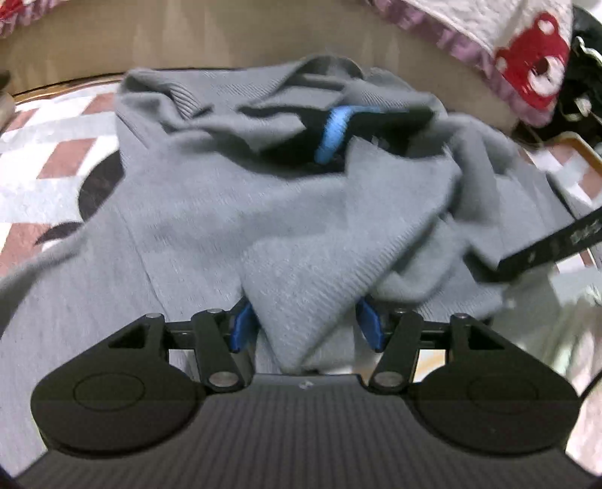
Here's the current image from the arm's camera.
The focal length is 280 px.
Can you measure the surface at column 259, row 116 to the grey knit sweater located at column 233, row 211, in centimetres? Around 9.6 centimetres.
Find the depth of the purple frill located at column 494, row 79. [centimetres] 39.6 centimetres or so.
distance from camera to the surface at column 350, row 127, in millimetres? Looks like 222 millimetres.
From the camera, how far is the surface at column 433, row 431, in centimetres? I'd say 4.1 centimetres.
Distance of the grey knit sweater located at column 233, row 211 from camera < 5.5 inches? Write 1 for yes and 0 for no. 0
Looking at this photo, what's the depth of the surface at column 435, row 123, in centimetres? Depth: 23.0 centimetres.
